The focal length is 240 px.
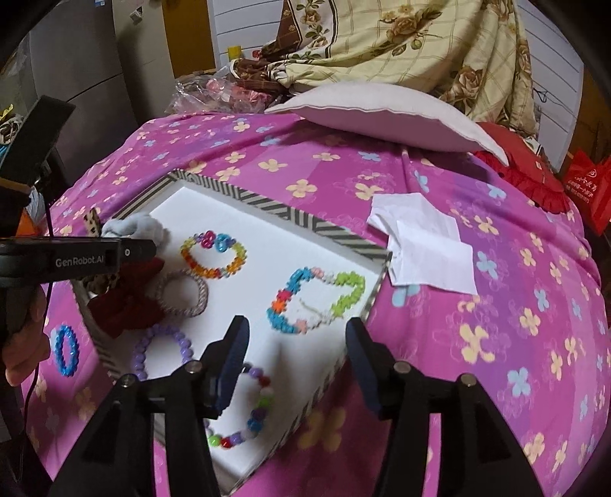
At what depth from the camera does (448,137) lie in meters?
0.282

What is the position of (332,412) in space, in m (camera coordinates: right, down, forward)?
(0.027, 0.110, 0.143)

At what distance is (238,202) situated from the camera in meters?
0.272

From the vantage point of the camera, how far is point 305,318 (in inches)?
7.60

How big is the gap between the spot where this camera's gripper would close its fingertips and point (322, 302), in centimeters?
7.6

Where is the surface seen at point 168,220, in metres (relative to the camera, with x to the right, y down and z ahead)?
(-0.174, -0.056, 0.285)

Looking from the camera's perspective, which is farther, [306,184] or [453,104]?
[453,104]

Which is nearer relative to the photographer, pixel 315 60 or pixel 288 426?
pixel 288 426

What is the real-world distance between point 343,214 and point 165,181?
10.46 inches

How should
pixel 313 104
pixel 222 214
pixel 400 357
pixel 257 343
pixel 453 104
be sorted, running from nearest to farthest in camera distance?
pixel 400 357
pixel 257 343
pixel 222 214
pixel 313 104
pixel 453 104

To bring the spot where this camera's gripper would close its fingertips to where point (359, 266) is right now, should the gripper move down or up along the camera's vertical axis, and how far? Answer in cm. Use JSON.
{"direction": "up", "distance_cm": 3.2}

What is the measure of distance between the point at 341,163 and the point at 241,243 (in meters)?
0.219

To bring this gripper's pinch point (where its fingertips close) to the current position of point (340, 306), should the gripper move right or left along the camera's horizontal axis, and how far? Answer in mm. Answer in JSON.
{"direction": "right", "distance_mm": 38}

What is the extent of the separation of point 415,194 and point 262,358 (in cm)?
26.0

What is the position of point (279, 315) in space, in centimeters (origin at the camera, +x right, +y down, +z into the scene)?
(-1.3, 4.5, 19.3)

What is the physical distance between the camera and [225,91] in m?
0.671

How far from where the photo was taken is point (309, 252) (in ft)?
0.772

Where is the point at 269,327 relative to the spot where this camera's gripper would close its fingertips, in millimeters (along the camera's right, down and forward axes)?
(-22, 18, 61)

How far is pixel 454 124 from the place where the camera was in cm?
25.8

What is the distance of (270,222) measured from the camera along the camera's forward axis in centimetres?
26.1

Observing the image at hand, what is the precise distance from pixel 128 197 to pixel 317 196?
0.319 m

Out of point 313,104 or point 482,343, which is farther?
point 313,104

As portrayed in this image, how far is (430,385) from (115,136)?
1593 mm

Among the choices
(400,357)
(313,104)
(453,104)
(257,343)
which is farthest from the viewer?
(453,104)

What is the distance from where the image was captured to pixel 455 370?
152 millimetres

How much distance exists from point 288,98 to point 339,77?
0.198 m

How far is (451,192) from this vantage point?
0.291m
